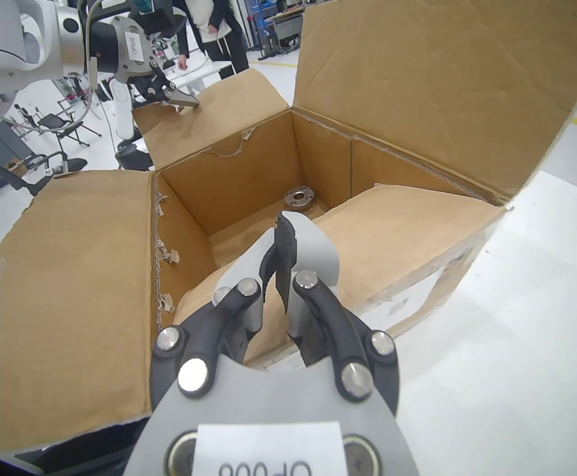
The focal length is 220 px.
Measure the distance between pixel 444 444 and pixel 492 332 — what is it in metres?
0.121

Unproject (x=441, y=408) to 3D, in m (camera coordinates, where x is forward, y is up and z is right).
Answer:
(0.188, -0.165, 0.152)

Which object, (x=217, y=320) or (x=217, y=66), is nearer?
(x=217, y=320)

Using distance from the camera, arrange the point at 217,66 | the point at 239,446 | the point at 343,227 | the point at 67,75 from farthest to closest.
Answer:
the point at 217,66 → the point at 67,75 → the point at 343,227 → the point at 239,446

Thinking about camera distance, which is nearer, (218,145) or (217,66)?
(218,145)

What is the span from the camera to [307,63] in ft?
0.917

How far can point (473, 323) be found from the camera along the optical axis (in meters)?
0.221

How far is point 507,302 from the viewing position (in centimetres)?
22.3

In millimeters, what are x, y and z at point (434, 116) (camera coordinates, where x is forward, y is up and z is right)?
(164, 93, 124)

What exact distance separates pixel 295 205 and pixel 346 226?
21.8 centimetres

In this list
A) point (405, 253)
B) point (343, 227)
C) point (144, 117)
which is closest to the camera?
point (405, 253)

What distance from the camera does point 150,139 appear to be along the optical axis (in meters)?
0.337

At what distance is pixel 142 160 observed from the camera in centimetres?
186.4

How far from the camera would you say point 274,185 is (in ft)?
1.354

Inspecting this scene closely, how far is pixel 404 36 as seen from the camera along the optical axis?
171 mm

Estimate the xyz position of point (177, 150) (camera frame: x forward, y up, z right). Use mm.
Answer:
(326, 123, -156)

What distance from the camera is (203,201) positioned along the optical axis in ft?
1.236

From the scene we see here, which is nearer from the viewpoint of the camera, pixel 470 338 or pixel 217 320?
pixel 217 320

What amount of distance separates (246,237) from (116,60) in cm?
30.9

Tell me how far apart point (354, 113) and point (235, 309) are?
241mm

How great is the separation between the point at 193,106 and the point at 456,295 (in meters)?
0.464

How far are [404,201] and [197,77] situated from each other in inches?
83.58

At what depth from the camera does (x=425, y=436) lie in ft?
0.585
